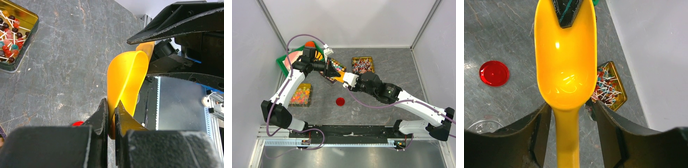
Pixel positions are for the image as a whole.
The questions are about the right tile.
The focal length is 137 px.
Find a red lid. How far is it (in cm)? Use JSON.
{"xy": [494, 73], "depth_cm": 34.1}
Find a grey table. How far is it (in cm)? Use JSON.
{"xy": [499, 31], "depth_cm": 36.0}
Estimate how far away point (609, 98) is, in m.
0.53
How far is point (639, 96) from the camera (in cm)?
68.1
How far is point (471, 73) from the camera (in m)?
0.32
